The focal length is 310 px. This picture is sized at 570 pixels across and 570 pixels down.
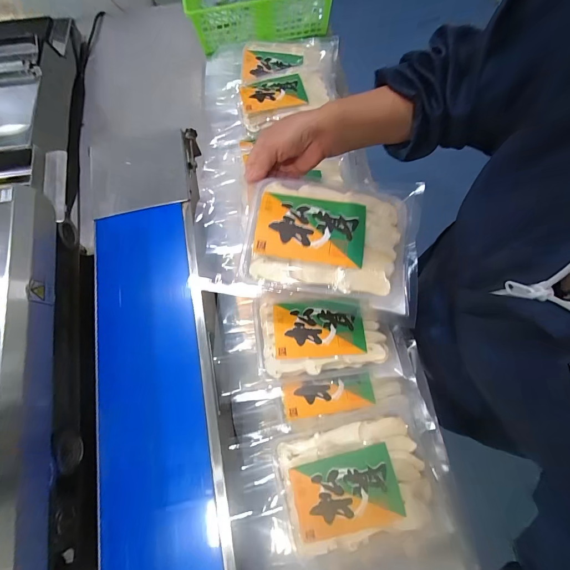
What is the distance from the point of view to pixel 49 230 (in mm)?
404

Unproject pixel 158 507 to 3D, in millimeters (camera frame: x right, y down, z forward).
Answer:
(-187, 329, 461)

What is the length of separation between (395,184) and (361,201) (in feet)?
0.643

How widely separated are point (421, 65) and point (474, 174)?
0.743 ft

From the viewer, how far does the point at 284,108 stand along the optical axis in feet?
1.882

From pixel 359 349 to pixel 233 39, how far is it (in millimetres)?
782

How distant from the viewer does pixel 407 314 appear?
0.342m

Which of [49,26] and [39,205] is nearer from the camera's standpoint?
[39,205]

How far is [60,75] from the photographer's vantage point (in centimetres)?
72.0

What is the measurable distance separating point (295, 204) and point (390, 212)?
113mm

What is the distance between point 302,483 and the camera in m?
0.357

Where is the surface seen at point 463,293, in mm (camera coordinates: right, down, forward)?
(169, 8, 294)

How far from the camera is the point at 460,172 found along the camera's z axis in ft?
1.617

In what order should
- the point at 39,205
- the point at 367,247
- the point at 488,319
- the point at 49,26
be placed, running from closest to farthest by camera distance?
1. the point at 488,319
2. the point at 367,247
3. the point at 39,205
4. the point at 49,26

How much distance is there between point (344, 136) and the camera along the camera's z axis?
36.8 centimetres

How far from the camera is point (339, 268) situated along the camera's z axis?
340 mm

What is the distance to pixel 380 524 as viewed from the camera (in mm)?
349

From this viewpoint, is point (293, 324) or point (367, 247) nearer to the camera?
point (367, 247)

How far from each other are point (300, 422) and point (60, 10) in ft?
7.755

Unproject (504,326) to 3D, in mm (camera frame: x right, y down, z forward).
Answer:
(168, 32, 239)

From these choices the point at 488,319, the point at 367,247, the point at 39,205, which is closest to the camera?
the point at 488,319

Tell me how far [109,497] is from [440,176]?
0.690m

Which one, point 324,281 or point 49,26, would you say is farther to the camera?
point 49,26
